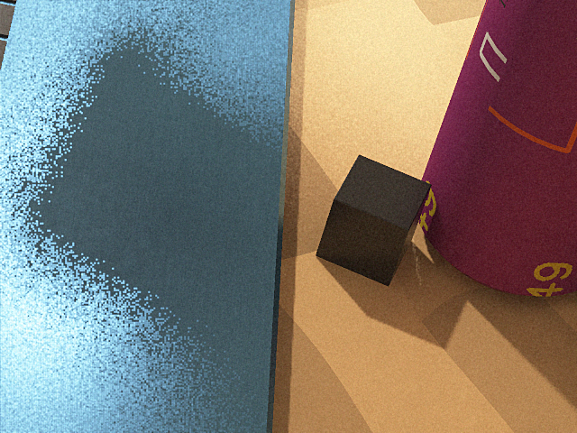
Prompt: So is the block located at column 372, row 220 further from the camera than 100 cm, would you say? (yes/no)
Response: no

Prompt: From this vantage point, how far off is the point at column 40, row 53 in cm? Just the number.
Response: 62.5

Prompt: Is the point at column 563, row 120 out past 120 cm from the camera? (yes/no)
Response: no

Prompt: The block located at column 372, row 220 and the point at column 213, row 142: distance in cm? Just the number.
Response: 6.1

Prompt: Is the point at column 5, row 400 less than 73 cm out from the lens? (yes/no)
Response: yes

